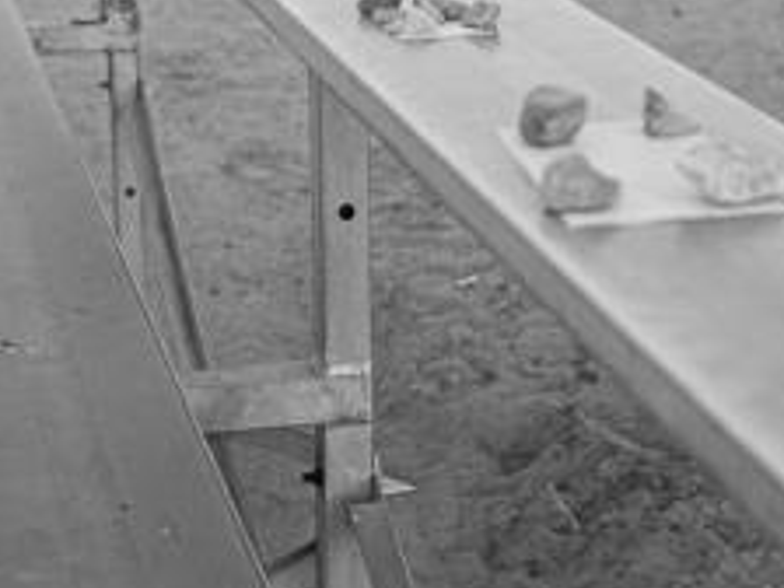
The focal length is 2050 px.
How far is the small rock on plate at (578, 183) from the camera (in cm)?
164.3
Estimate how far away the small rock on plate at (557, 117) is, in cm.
179.7
